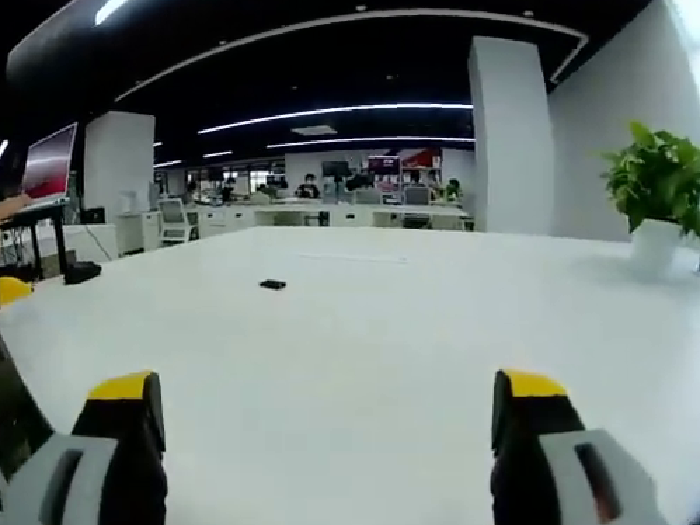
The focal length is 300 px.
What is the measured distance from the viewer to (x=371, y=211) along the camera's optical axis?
269.6 centimetres

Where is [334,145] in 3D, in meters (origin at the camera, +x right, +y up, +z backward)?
(-0.264, 2.152, -5.141)

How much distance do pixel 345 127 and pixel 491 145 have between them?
3.217 metres

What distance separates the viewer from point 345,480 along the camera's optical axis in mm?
133

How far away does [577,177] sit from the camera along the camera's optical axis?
8.526ft

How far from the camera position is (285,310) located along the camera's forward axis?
1.204ft

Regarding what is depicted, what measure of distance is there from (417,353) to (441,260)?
39.2 cm

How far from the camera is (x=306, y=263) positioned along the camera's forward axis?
23.77 inches

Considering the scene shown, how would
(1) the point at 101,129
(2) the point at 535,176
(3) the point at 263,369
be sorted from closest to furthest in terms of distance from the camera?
(3) the point at 263,369, (2) the point at 535,176, (1) the point at 101,129

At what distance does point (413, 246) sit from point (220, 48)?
339.3cm

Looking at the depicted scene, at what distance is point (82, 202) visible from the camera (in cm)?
342.8

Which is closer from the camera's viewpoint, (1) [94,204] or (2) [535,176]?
(2) [535,176]

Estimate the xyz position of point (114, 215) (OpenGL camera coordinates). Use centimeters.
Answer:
(-370.9, 71.1, -354.6)

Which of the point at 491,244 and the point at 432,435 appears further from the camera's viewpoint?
the point at 491,244

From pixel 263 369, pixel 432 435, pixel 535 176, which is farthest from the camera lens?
pixel 535 176

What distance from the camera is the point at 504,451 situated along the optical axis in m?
0.068

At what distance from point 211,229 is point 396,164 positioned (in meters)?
3.475

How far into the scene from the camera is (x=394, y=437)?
172 millimetres

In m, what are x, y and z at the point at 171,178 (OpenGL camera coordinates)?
(-3.538, 1.653, -4.967)

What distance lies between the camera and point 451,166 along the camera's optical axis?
5.054 meters

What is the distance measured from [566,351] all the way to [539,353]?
0.040 metres

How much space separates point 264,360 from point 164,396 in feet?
0.334
